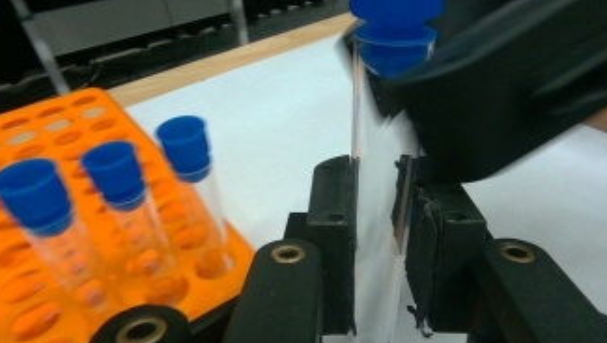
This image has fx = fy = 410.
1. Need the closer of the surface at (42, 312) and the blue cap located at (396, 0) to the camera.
blue cap located at (396, 0)
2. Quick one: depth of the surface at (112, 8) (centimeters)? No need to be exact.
156
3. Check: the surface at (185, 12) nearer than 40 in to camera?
no
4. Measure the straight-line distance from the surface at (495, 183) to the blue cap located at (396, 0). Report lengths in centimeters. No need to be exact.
26
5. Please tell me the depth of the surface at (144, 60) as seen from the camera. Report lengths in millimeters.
2025
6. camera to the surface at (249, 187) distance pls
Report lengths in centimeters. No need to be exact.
30
